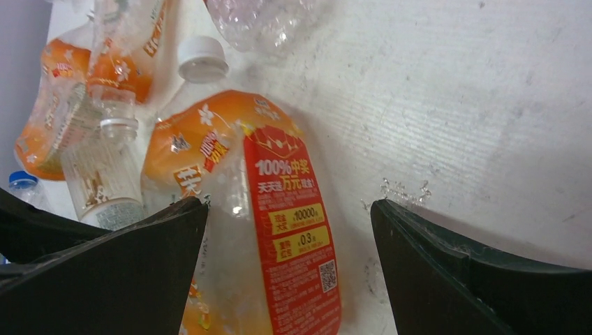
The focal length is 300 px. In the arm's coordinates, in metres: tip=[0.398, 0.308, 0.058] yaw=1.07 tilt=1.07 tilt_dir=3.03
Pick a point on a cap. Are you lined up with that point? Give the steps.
Cap: at (200, 50)
Going straight down, the gripper lands at: (287, 204)
Gap right in the picture: about -0.059 m
Gap up in the picture: about 0.092 m
Picture right, in the arm's axes = (cos(yaw), sin(yaw)) = (cos(1.07), sin(1.07)) = (0.480, 0.877)
Picture up, in the arm's axes = (-sin(yaw), cos(yaw)) = (-0.877, 0.480)
Move = gap right * picture right + gap up * picture up = -0.059 * (0.480, 0.877) + 0.092 * (-0.877, 0.480) = (-0.109, -0.008) m
Goal = tip + move = (0.398, 0.308) + (-0.109, -0.008) = (0.289, 0.300) m
Length of the move = sqrt((-0.109)^2 + (-0.008)^2) = 0.109 m
Lined up (within 0.02 m)? 0.109 >= 0.02, so no
